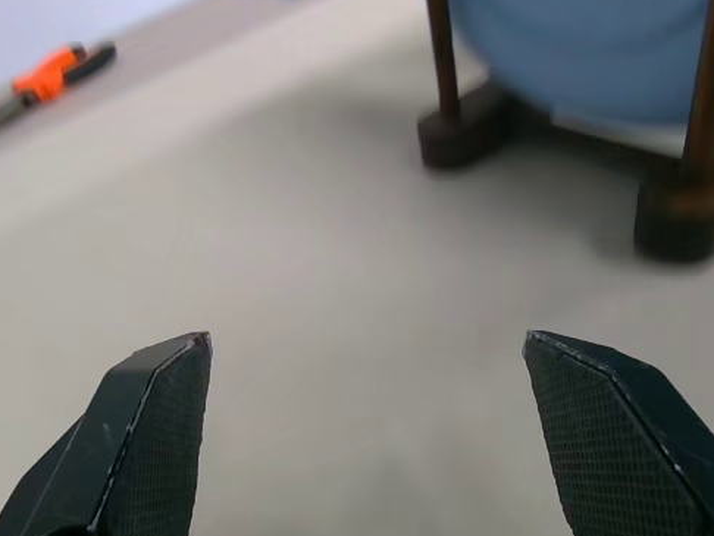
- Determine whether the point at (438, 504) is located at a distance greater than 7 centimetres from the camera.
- Yes.
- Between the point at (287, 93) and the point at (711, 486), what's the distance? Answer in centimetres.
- 32.0 centimetres.
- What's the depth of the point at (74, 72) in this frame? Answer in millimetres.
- 488 millimetres.
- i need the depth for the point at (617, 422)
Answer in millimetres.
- 74 millimetres.
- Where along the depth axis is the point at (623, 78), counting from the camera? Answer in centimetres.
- 17.2 centimetres.
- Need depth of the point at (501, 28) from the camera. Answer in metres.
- 0.196 metres.
